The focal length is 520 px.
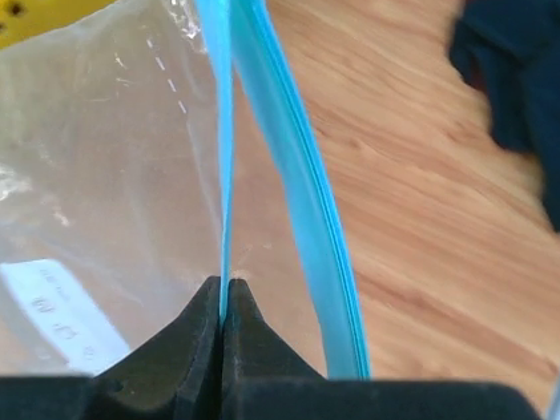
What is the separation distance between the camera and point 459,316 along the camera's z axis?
48.8cm

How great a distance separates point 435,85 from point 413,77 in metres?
0.024

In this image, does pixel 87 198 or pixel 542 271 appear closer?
pixel 87 198

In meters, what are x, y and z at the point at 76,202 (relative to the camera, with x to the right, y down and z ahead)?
(-0.156, -0.006, 0.389)

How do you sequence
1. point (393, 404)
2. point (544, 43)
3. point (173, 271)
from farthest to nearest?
1. point (544, 43)
2. point (173, 271)
3. point (393, 404)

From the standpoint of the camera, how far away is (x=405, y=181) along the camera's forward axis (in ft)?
1.657

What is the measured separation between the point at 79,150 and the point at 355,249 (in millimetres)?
259

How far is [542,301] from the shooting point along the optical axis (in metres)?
0.499

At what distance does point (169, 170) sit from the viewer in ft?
1.303

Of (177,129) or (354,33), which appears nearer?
(177,129)

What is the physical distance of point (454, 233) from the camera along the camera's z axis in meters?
0.501

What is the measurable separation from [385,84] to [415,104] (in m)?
0.036

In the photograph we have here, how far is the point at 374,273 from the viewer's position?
1.595 ft

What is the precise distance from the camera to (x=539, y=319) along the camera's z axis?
1.627 feet

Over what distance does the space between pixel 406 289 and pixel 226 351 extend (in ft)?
1.365

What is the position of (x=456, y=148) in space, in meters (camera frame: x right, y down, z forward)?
(0.172, -0.060, 0.517)

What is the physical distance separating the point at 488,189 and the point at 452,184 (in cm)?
3.6

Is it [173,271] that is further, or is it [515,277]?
[515,277]

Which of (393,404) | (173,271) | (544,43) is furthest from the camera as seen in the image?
(544,43)

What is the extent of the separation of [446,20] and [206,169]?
1.017 ft

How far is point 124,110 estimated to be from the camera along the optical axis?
38.3 centimetres

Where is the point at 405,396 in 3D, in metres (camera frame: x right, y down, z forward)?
(0.008, 0.012, 0.033)

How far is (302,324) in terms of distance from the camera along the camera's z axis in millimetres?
381
